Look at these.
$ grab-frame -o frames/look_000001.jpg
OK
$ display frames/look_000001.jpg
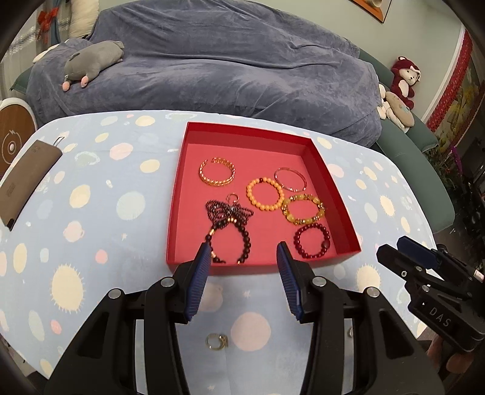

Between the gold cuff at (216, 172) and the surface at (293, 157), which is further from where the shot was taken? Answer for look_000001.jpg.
The more distant is the surface at (293, 157).
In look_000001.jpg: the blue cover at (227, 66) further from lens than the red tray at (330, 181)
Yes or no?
yes
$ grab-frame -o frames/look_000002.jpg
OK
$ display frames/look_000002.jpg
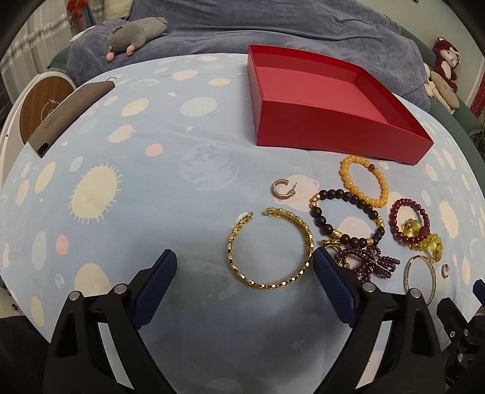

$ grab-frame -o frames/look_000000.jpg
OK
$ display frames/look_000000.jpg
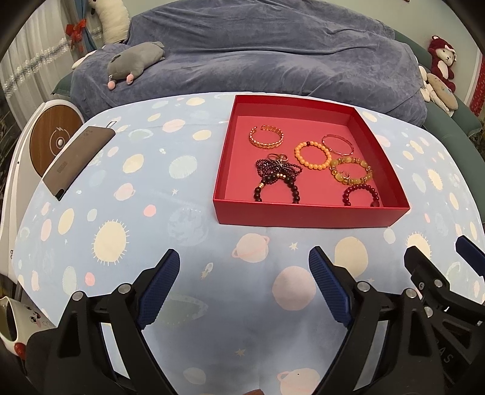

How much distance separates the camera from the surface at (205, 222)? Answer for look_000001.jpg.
The camera is 9.7 in from the surface at (205, 222).
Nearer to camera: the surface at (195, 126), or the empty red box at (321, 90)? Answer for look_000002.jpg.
That would be the surface at (195, 126).
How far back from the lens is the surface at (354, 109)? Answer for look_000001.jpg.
It's roughly 35.9 in from the lens.
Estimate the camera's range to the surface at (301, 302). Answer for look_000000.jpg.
It's 6.5 in away.
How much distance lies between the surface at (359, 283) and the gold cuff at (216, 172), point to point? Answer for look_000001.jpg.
About 11.9 in apart.
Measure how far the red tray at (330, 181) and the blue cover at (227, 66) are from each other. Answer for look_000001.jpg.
I get 34.4 in.
